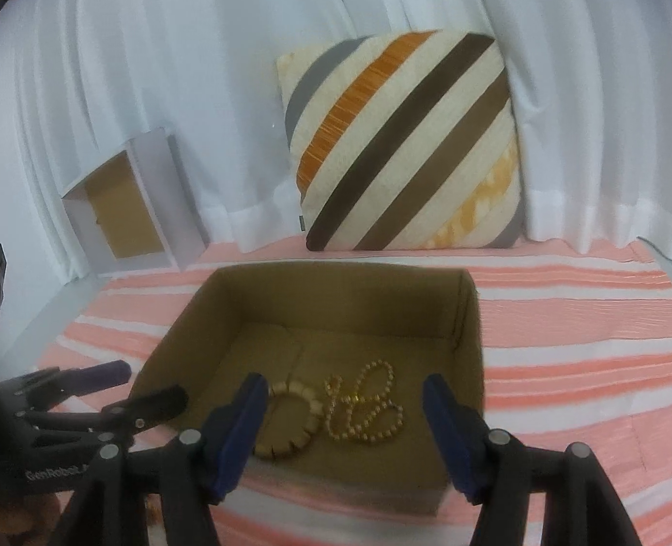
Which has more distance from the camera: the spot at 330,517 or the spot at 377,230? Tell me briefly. Farther: the spot at 377,230
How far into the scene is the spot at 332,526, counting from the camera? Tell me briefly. Close to 164 mm.
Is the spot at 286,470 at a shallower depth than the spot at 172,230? Yes.
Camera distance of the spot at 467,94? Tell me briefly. Somewhere near 356 mm.
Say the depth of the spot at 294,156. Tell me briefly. Estimated at 477 mm.
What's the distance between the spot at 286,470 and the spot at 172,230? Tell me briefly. 532 mm
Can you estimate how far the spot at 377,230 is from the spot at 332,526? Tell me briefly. Straight line: 405 mm.
